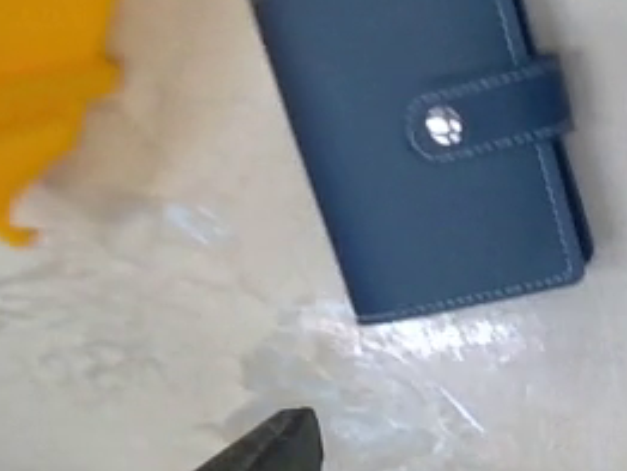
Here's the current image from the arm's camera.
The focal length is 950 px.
Where along the depth axis is the spot at pixel (130,421), counting from the camera?
A) 30.4 inches
B) 14.2 inches
B
I'd like to know the distance between the spot at pixel (130,421) and the spot at pixel (556,240).
A) 3.7 inches
B) 7.3 inches
C) 2.6 inches
D) 5.2 inches
B
how far apart the spot at pixel (139,84) and the spot at pixel (592,27)
A) 1.8 inches
B) 3.9 inches
C) 5.7 inches
D) 2.6 inches
C
Estimate how far from the lens the spot at pixel (424,245) is.
A) 17.9 inches
B) 10.6 inches
B
Tell me how far into the scene the spot at pixel (621,170) sits, measured from the camera.
A) 10.1 inches
B) 5.8 inches
C) 3.3 inches
A
Range to the spot at pixel (139,84)?
A) 21.0 inches
B) 4.4 inches
C) 7.5 inches
D) 12.5 inches
D
Camera-to-spot at pixel (72,156) range?
A) 13.3 inches
B) 6.9 inches
A
